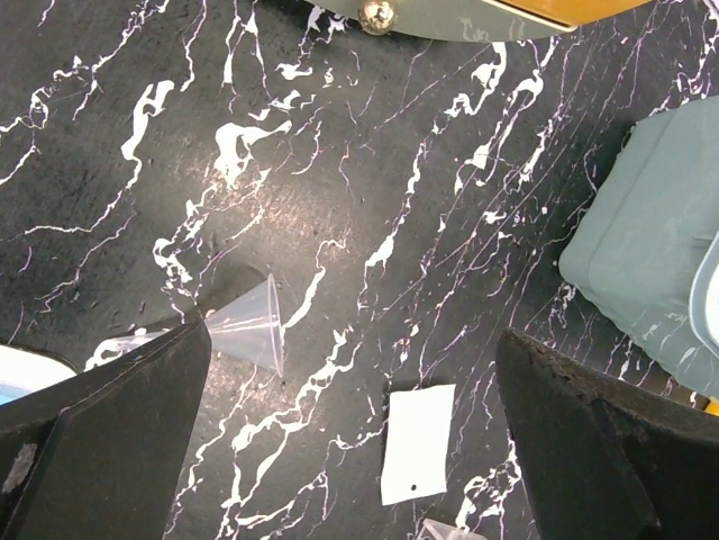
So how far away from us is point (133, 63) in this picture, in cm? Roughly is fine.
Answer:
27
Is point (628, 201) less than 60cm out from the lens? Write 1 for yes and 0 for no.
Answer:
1
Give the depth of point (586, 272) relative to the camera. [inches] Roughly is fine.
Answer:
15
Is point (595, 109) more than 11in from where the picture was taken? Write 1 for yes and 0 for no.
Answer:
1
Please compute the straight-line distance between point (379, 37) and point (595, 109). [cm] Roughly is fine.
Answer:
21
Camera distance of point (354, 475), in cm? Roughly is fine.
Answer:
37
